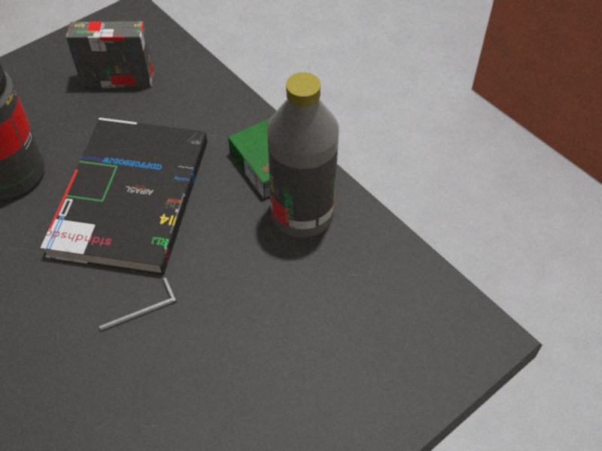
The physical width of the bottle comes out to 2.5 inches.
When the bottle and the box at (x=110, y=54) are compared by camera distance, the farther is the box.
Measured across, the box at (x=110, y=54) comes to 3.4 inches.
